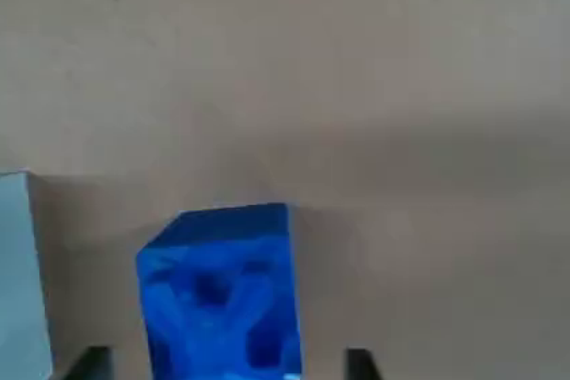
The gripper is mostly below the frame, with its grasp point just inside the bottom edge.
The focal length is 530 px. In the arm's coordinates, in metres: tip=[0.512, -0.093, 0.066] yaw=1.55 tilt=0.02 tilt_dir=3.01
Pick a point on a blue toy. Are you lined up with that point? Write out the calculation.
Blue toy: pixel (219, 301)
Going straight down, the gripper lands at: (230, 366)
Gap right in the picture ~ -0.002 m
Gap up in the picture ~ 0.023 m
Picture right, in the arm's axes = (cos(yaw), sin(yaw)) = (cos(1.55), sin(1.55)) = (0.021, 1.000)
Picture up, in the arm's axes = (-sin(yaw), cos(yaw)) = (-1.000, 0.021)
Move = gap right * picture right + gap up * picture up = -0.002 * (0.021, 1.000) + 0.023 * (-1.000, 0.021) = (-0.023, -0.002) m
Goal = tip + move = (0.512, -0.093) + (-0.023, -0.002) = (0.489, -0.095) m
Length of the move = sqrt((-0.023)**2 + (-0.002)**2) = 0.023 m
Lined up (within 0.02 m)? 0.023 >= 0.02, so no
